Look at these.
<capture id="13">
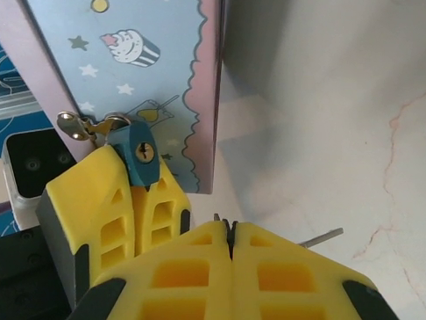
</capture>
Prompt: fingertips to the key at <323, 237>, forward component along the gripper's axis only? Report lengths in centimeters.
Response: 7.7 centimeters

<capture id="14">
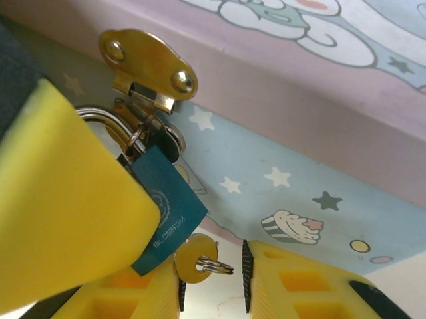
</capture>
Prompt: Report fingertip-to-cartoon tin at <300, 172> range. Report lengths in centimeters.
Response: 4.7 centimeters

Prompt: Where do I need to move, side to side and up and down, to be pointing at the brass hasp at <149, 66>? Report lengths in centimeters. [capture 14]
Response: left: 1.4 centimeters / up: 6.6 centimeters

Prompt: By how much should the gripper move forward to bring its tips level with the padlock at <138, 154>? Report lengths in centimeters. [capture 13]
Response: 4.7 centimeters

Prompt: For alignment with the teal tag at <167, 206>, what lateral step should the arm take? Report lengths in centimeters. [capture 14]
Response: left: 1.2 centimeters

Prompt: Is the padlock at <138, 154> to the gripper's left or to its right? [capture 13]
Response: left

